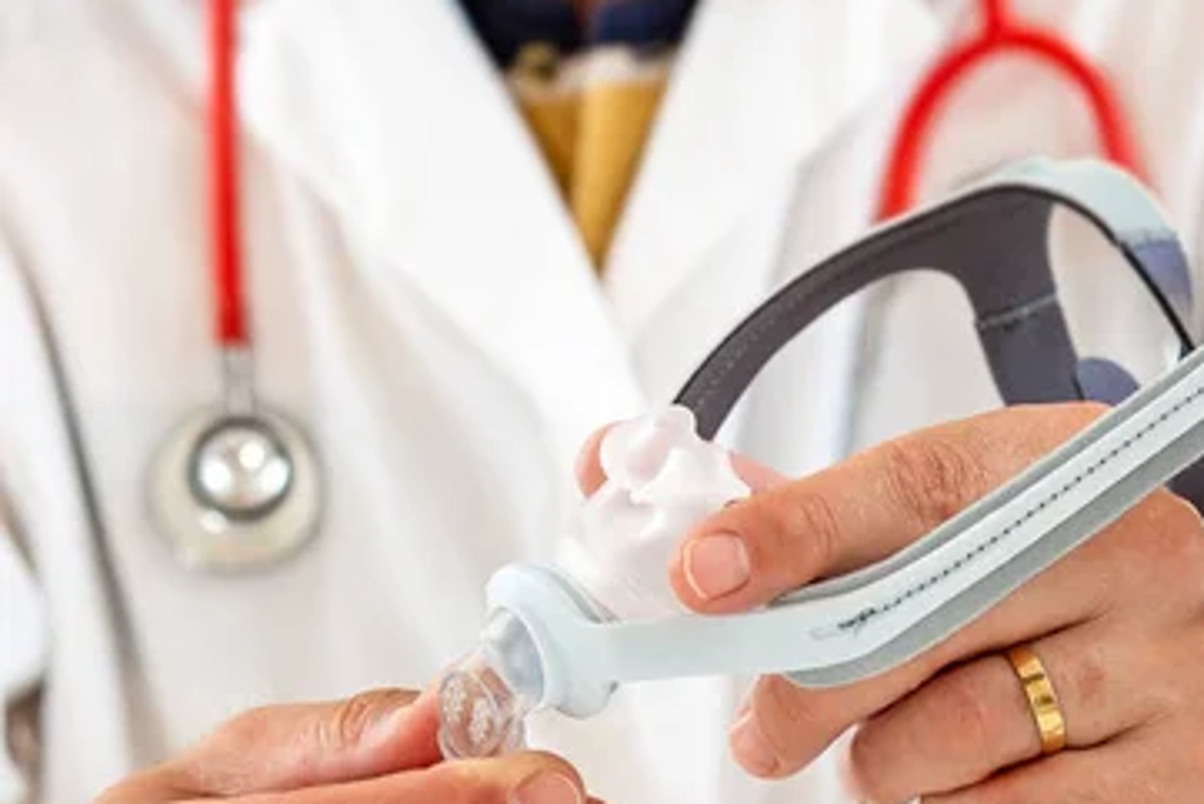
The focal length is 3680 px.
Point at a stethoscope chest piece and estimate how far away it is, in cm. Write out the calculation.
Location: (235, 488)
Opposite edges: (151, 505), (318, 472)
Size in the image = √((318 - 151)² + (505 - 472)²) = 170 px
True size ≈ 4.5 cm
Distance from the camera = focal length × true size / size in the image = 3680 × 4.5 / 170 = 97.4 cm
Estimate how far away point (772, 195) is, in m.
0.973
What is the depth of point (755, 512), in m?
0.654
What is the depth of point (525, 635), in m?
0.658
